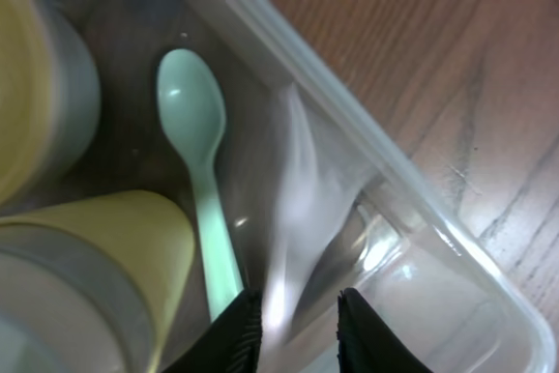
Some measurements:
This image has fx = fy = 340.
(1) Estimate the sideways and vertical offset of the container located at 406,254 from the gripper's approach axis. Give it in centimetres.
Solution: right: 6.5, down: 4.7
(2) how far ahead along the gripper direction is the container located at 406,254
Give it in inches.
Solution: 3.4
